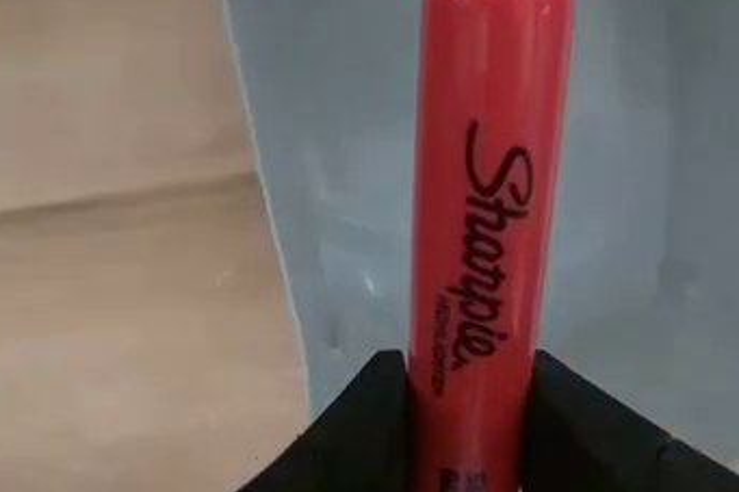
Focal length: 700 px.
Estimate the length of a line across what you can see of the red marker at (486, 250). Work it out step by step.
Physical size ~ 1.5 cm
Opposite edges: (415, 246), (545, 255)
Size in pixels = sqrt((545 - 415)**2 + (255 - 246)**2) = 130 px
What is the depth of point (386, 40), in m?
0.209
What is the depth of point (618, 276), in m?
0.242
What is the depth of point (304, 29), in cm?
20.4
